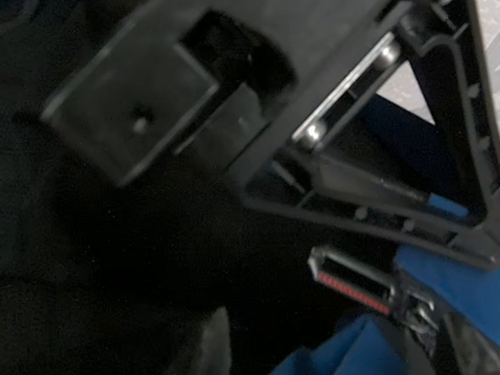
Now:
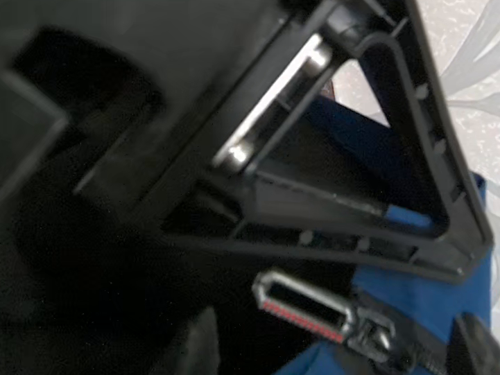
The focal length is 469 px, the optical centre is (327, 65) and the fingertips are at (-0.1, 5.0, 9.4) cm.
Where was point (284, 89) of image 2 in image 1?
[356, 79]
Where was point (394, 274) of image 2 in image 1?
[433, 257]
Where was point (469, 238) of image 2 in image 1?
out of view
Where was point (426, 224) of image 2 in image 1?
[463, 213]
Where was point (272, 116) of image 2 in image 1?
[341, 102]
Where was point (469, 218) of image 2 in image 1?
out of view
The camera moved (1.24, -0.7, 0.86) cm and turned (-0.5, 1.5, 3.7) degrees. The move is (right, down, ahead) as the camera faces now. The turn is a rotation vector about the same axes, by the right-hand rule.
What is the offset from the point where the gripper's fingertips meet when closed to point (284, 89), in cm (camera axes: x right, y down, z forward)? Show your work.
Same point in image 1: (356, 79)
Lens distortion: small
Without the rotation = (356, 79) rotated by (0.5, -1.5, -3.7) degrees = (344, 73)
Parallax in x = 344 − 284 = 60 px
Pixels from centre = 344 − 327 = 17 px
Depth = (focal length × move right − pixels from centre × move ahead) ÷ parallax = (469 × 1.24 − 17 × 0.86) ÷ 60 = (581.56 − 14.62) ÷ 60 = 566.94 ÷ 60 = 9.4 cm
Right of the camera = (x − centre x) × depth ÷ focal length = (284 − 327) × 9.4 ÷ 469 = -0.9 cm
Down from the camera = (y − centre y) × depth ÷ focal length = (89 − 65) × 9.4 ÷ 469 = 0.5 cm
Offset = (right, down, depth) − fingertips = (-0.9, 0.5, 9.4) − (-0.1, 5.0, 9.4) = (-0.8, -4.5, 0.0) cm
If I closed now, would that point be between the fingertips? no
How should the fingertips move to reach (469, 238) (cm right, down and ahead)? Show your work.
Same point in image 1: out of view, so can't triangulate
Estimated depth ≈ 11.4 cm
Right of the camera ≈ 3.5 cm
Down from the camera ≈ 3.9 cm
Offset = (right, down, depth) − fingertips = (3.5, 3.9, 11.4) − (-0.1, 5.0, 9.4) = (3.6, -1.1, 2.0) cm
If I closed now, would that point be between the fingertips? no
